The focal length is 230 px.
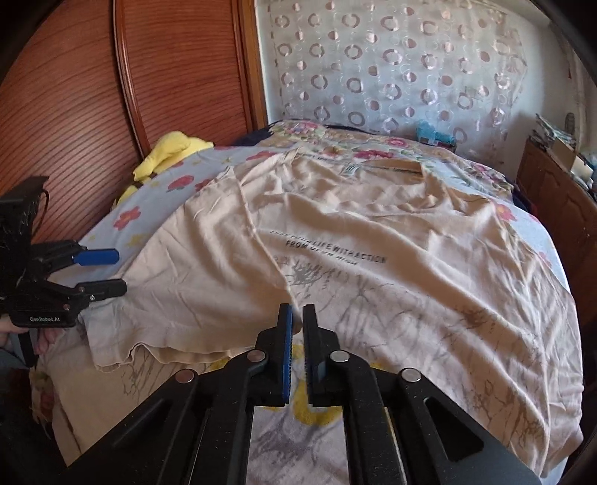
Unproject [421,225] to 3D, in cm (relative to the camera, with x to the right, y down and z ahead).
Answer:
(11.6, -2.7, 19.0)

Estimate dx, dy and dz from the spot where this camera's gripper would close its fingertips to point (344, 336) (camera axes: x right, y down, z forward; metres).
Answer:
(0.029, 0.015, 0.005)

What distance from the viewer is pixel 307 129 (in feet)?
3.86

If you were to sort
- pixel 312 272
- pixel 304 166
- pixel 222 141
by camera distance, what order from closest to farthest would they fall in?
pixel 312 272
pixel 304 166
pixel 222 141

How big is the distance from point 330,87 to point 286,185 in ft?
6.25

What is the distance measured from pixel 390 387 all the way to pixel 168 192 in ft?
1.18

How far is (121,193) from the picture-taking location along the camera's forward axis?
47.8 centimetres

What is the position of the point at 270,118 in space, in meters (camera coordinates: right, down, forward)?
(-0.268, -1.384, 2.038)

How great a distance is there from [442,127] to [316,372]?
6.668 feet

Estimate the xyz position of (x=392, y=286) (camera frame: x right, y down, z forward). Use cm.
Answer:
(6.8, 2.3, 15.3)

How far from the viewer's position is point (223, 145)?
42.42 inches

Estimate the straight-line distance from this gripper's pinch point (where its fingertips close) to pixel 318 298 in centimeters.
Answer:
3.1

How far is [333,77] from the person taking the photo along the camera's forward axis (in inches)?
58.92

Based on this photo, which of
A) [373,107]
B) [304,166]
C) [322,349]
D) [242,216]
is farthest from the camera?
[373,107]

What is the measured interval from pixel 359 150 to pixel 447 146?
921 millimetres

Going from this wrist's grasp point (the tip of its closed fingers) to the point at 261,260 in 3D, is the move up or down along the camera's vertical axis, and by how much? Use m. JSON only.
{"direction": "up", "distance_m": 0.031}

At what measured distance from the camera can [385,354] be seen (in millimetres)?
121

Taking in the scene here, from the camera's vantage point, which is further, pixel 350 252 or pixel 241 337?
pixel 350 252

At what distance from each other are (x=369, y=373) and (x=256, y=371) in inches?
1.49

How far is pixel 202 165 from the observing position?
1.198 ft

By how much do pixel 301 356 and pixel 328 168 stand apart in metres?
0.24

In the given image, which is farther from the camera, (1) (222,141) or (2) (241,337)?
(1) (222,141)

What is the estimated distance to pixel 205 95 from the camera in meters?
0.83

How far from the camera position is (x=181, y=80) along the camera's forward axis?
0.68 meters

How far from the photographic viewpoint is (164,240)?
20.0cm

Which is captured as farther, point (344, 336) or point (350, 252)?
point (350, 252)

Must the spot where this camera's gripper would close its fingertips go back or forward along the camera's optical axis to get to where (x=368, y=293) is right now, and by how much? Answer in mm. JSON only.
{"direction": "forward", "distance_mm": 24}
